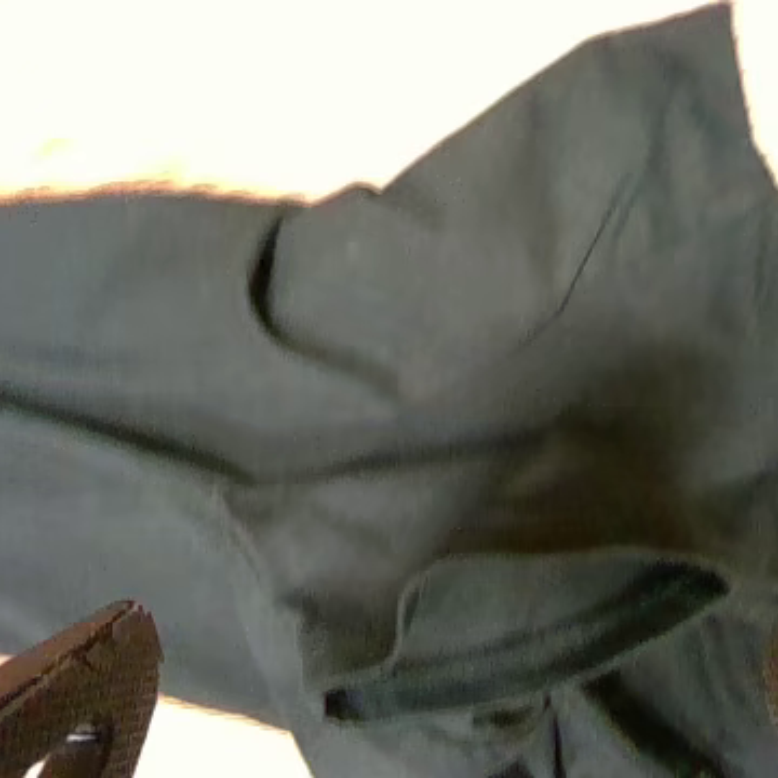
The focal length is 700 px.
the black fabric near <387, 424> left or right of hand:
Left
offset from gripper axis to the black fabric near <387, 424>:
Left 1in, down 2in
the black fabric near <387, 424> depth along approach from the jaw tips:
7in
